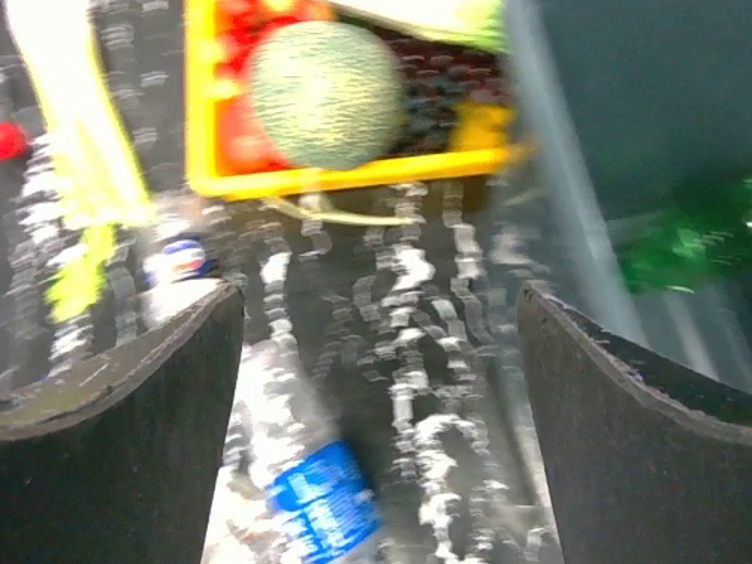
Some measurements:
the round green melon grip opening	11 centimetres.
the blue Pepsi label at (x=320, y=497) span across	7 centimetres.
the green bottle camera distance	47 centimetres.
